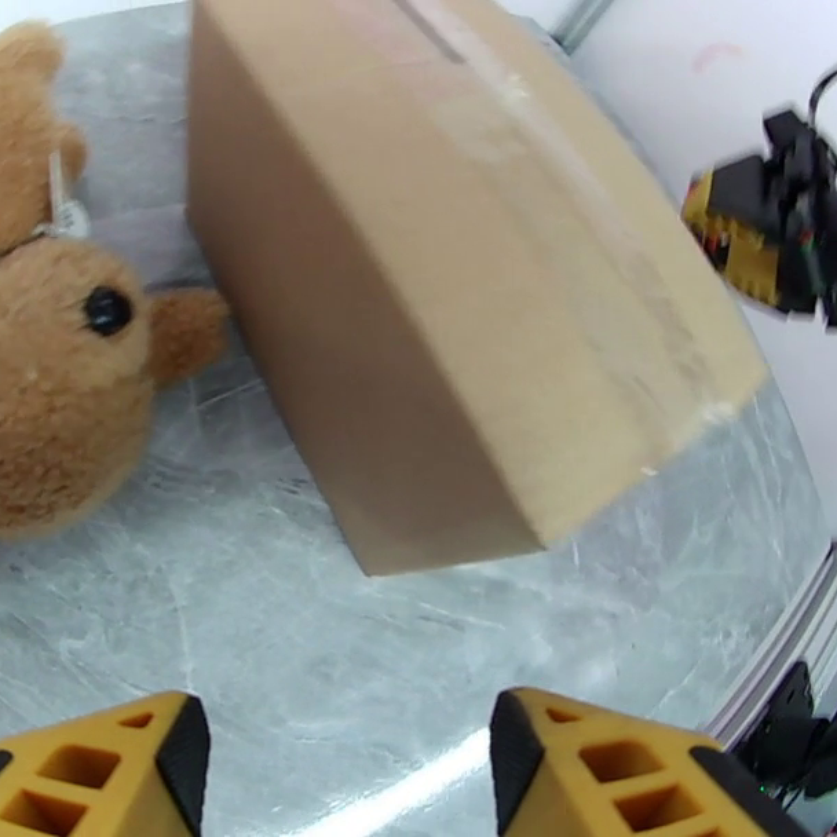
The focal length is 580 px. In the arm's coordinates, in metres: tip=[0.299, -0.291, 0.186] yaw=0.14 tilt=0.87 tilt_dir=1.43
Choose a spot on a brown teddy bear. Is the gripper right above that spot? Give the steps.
Brown teddy bear: pixel (40, 350)
Where the gripper would land: (241, 658)
Error right in the image ≈ -0.083 m
Error up in the image ≈ 0.092 m
Image right, in the arm's axes = (cos(yaw), sin(yaw)) = (cos(0.14), sin(0.14)) = (0.990, 0.140)
Image up, in the arm's axes = (-sin(yaw), cos(yaw)) = (-0.140, 0.990)
Move = error right * image right + error up * image up = -0.083 * (0.990, 0.140) + 0.092 * (-0.140, 0.990) = (-0.095, 0.079) m
New position = tip + move = (0.299, -0.291) + (-0.095, 0.079) = (0.204, -0.212) m
Distance to move = sqrt((-0.095)^2 + 0.079^2) = 0.124 m
Lined up (within 0.02 m)? 0.124 >= 0.02, so no
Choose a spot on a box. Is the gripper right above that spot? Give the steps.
Box: pixel (492, 329)
Where the gripper would land: (241, 658)
Error right in the image ≈ 0.037 m
Error up in the image ≈ 0.086 m
Image right, in the arm's axes = (cos(yaw), sin(yaw)) = (cos(0.14), sin(0.14)) = (0.990, 0.140)
Image up, in the arm's axes = (-sin(yaw), cos(yaw)) = (-0.140, 0.990)
Move = error right * image right + error up * image up = 0.037 * (0.990, 0.140) + 0.086 * (-0.140, 0.990) = (0.025, 0.090) m
New position = tip + move = (0.299, -0.291) + (0.025, 0.090) = (0.324, -0.201) m
Distance to move = sqrt(0.025^2 + 0.090^2) = 0.093 m
Lined up (within 0.02 m)? 0.093 >= 0.02, so no
